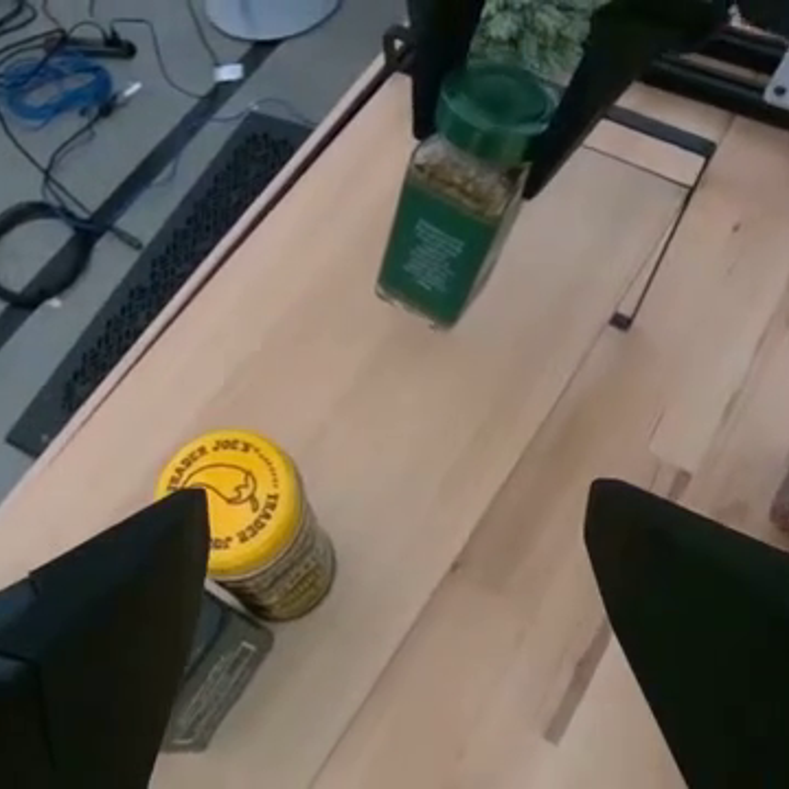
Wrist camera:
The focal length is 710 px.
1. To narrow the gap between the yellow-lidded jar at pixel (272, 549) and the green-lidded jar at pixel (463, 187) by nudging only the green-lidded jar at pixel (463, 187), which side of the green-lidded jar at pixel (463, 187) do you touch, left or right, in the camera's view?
right
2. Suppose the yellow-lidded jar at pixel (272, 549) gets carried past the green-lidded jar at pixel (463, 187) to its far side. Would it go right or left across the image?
right
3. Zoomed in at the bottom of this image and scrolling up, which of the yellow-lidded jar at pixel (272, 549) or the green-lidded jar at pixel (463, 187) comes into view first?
the yellow-lidded jar
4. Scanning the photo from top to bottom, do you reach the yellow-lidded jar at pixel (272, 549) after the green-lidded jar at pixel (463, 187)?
yes
